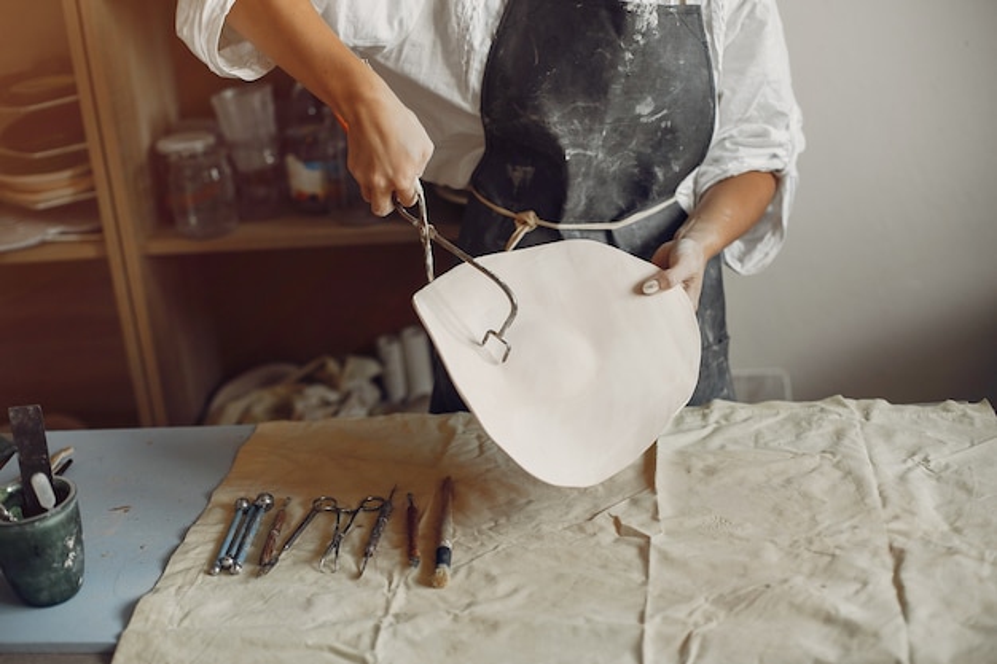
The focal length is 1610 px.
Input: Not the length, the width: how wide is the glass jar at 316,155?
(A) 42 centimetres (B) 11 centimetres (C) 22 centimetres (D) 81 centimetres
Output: (B) 11 centimetres
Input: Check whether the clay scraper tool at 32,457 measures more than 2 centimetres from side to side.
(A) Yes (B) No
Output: (A) Yes
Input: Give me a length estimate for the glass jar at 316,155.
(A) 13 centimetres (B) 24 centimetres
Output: (B) 24 centimetres
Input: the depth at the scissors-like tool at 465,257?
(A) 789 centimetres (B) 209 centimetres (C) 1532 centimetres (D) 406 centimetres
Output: (B) 209 centimetres
